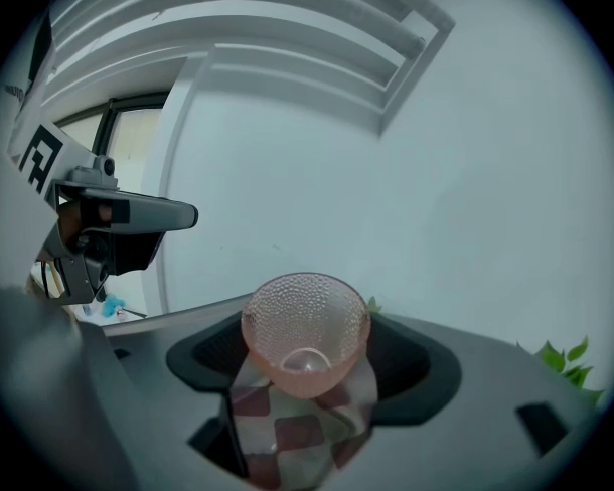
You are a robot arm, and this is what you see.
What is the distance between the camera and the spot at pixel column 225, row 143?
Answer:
About 49cm
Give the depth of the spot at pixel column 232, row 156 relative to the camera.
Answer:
About 51cm
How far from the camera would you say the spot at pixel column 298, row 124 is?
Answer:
About 53cm
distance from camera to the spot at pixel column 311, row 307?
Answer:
About 10cm
